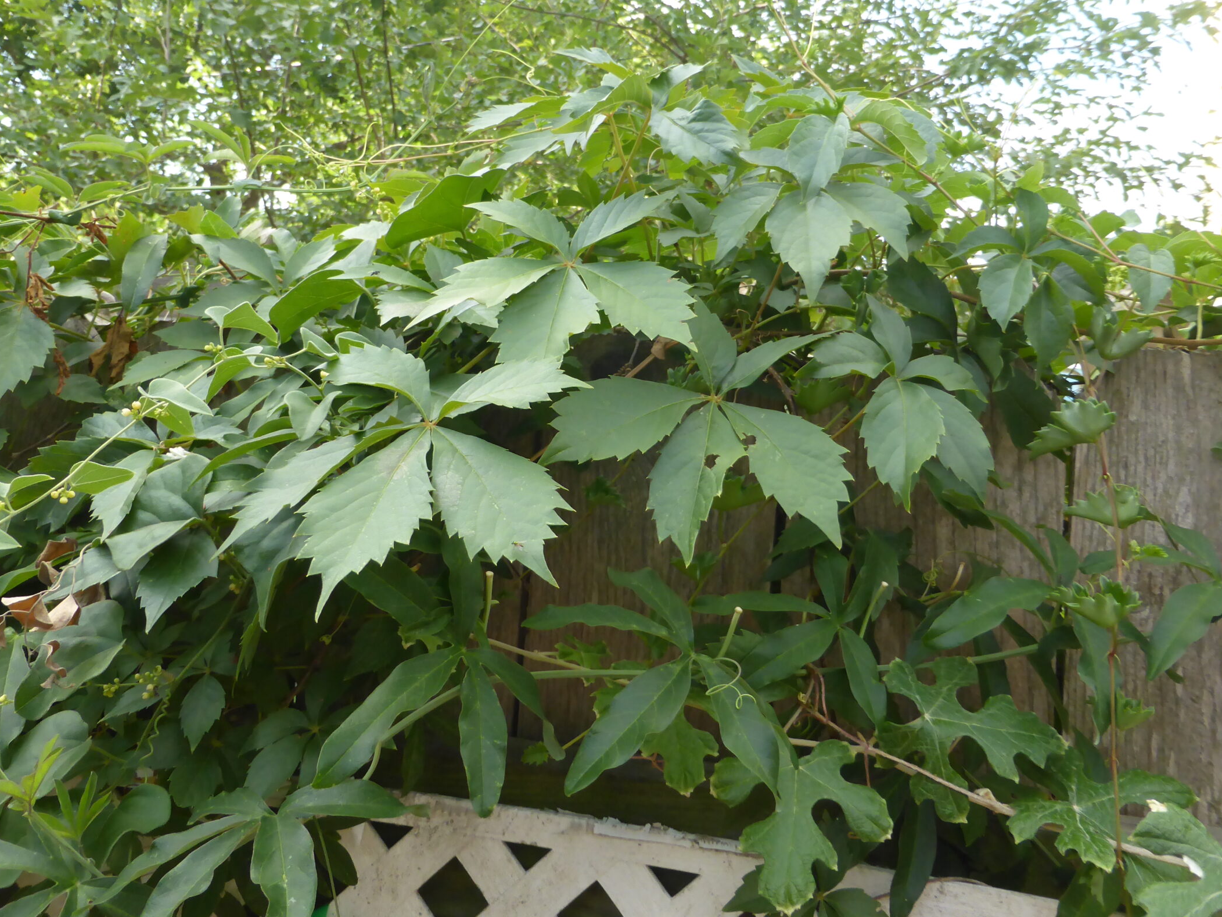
Based on the photo, the length of the green palmate leaf seen at (1089, 807) is estimated at 126 millimeters.
The vertical fence plank seen at (969, 543) measures 164 millimeters across.
To grasp the five-lobed leaf seen at (958, 726), the gripper must open about 119 millimeters.
